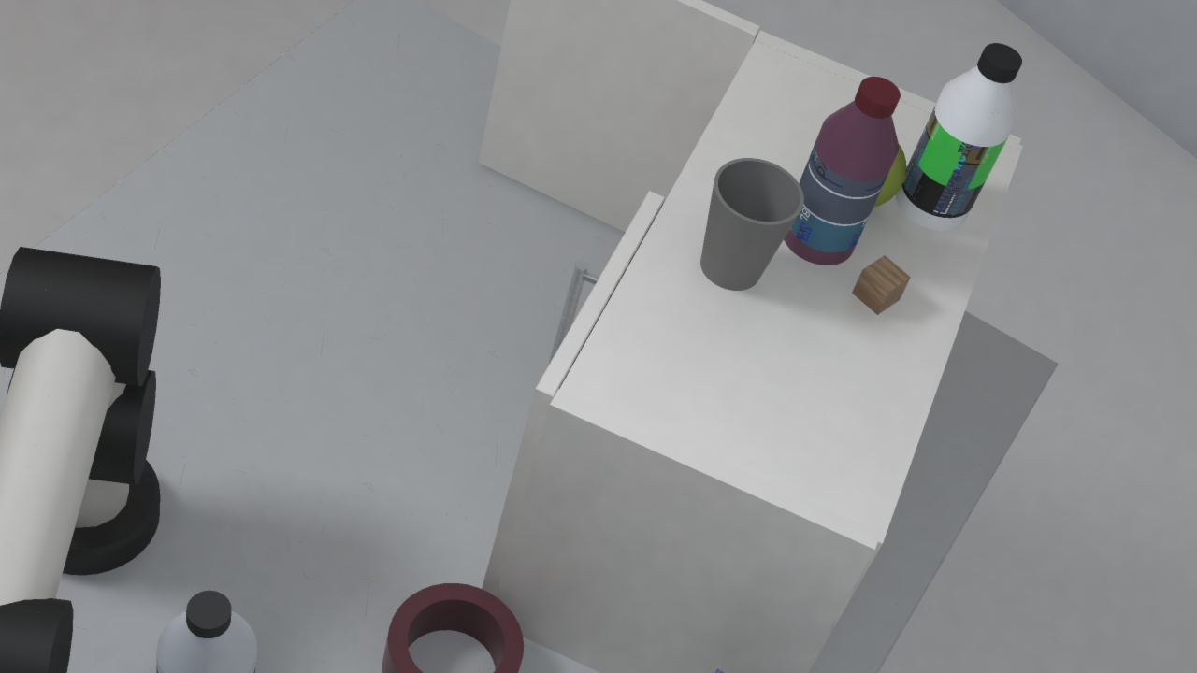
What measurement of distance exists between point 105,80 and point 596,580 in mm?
1786

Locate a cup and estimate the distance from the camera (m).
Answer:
(742, 237), 1.244 m

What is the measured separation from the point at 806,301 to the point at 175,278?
609 millimetres

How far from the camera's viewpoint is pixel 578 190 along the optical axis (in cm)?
171.2

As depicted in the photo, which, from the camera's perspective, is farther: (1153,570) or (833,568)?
(1153,570)

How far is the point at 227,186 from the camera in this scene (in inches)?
65.49

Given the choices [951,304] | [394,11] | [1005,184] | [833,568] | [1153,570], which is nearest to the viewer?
[833,568]

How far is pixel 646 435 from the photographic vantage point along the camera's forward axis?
46.96 inches

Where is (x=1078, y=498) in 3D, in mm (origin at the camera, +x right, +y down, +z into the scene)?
(730, 246, 2632)

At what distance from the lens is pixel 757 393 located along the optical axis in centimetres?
123.7

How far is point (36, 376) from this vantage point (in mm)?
1184

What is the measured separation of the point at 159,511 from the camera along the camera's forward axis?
1.404 meters

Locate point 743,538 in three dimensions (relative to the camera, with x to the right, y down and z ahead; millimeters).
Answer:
(102, 142, 1214)

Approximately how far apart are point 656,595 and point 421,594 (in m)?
0.193

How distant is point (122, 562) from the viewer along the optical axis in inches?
54.09

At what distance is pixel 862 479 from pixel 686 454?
0.412 feet

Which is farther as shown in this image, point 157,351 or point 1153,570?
point 1153,570

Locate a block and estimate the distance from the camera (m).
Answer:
(881, 284), 1.293 m

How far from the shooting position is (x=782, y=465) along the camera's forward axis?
3.936 ft
